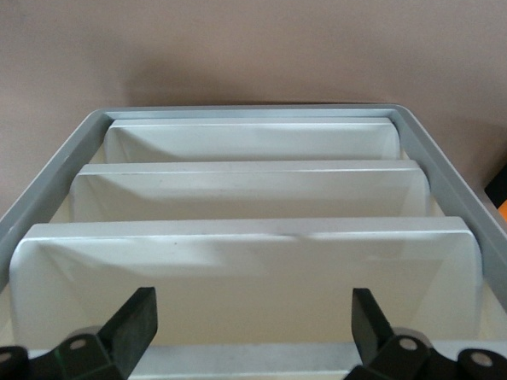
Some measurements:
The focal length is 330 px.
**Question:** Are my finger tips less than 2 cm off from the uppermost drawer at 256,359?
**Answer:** no

